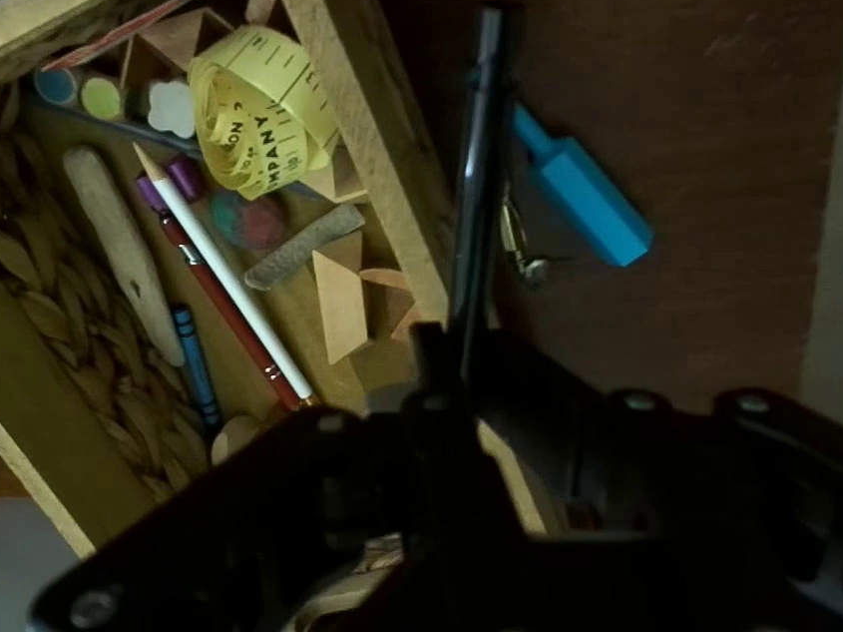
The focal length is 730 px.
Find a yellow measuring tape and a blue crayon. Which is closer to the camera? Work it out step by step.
Yellow measuring tape: at (267, 131), depth ≈ 29.0 cm
Blue crayon: at (197, 368), depth ≈ 39.7 cm
Comparison: 29.0 < 39.7
Closer: yellow measuring tape
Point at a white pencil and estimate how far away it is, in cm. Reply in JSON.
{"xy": [170, 194], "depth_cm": 33.8}
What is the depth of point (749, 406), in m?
0.122
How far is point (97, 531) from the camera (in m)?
0.326
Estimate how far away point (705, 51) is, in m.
0.308
